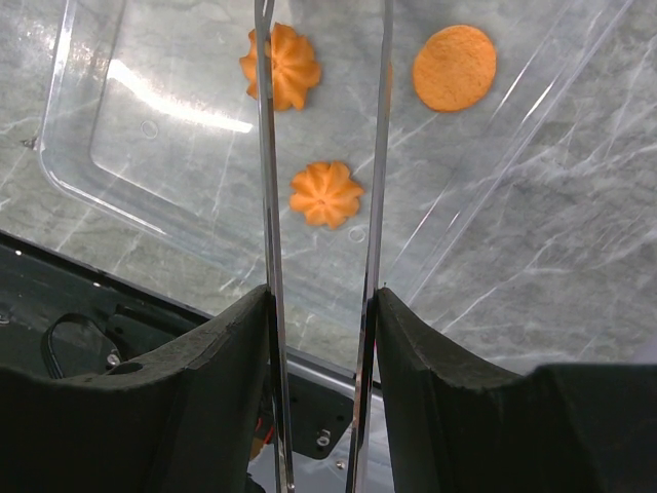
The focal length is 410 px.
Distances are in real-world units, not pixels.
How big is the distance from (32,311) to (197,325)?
0.127 metres

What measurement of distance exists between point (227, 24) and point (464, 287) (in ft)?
0.704

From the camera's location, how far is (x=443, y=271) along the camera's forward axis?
10.56 inches

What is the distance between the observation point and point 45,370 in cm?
32.6

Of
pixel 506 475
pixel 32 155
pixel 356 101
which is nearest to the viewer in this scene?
pixel 506 475

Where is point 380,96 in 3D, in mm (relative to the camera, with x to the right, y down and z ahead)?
(24, -82, 223)

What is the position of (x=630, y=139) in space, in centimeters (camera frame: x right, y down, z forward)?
(16.7, -6.0, 22.6)

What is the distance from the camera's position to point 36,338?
1.028 ft

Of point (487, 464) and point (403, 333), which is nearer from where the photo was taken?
point (487, 464)

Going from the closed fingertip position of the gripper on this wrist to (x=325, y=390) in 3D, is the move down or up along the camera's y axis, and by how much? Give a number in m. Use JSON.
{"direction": "down", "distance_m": 0.096}

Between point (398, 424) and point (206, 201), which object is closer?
point (398, 424)

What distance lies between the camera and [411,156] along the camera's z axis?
9.38 inches

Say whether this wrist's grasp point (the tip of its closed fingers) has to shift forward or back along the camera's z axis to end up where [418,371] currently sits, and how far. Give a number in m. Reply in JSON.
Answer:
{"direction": "back", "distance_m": 0.076}

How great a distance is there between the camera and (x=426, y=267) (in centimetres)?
26.8

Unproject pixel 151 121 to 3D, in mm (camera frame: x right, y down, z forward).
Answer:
(-110, -73, 240)

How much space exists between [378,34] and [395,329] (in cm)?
17.3

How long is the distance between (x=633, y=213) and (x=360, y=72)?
0.609 ft

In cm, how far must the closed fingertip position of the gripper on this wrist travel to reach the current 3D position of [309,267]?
12.5

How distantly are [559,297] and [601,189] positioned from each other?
2.99 inches

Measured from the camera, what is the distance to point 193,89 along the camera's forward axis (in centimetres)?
23.1

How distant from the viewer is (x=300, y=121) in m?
0.234

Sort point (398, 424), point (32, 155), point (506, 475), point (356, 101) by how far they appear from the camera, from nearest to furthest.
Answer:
point (506, 475) → point (398, 424) → point (356, 101) → point (32, 155)

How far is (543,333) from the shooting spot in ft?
0.931

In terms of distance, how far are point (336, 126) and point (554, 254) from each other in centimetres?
16.1

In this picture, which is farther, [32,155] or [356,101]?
[32,155]

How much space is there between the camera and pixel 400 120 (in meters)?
0.230

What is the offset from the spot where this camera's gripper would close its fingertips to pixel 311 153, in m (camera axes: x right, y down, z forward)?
(-0.009, -0.073, 0.092)
